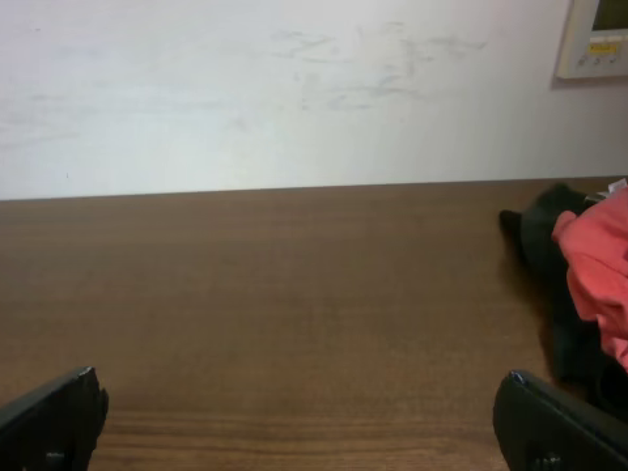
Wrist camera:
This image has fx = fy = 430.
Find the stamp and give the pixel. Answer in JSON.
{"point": null}
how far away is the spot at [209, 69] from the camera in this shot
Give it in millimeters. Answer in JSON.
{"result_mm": 547}
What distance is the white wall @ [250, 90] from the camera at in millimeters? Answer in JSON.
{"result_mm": 562}
